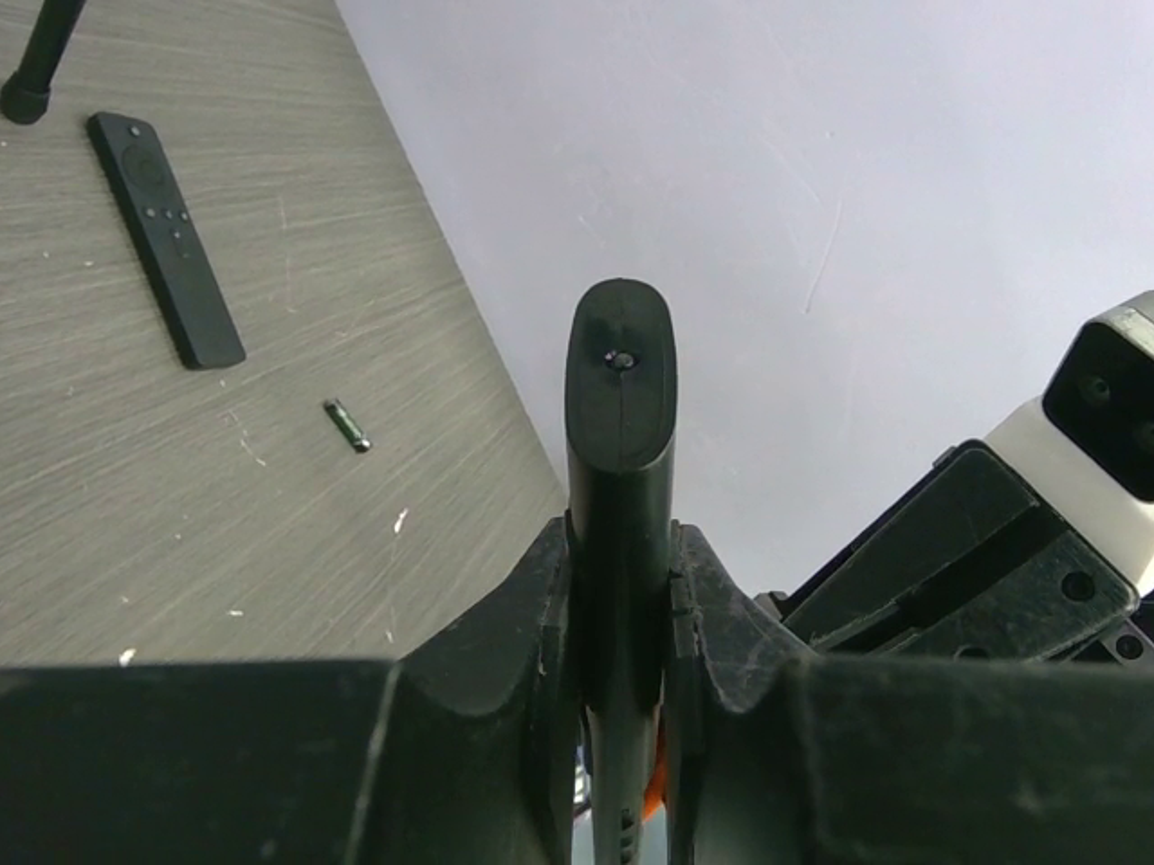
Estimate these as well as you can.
how wide would u say the slim matte-black remote control is
Tell me briefly.
Answer: Roughly 35 millimetres.
Tell me which of the dark green battery and the black screw at 1079,590 is more distant from the lens. Tell me briefly.
Answer: The dark green battery, I'd say.
What's the end-to-end length of the slim matte-black remote control? Tell me briefly.
Answer: That's around 152 millimetres.
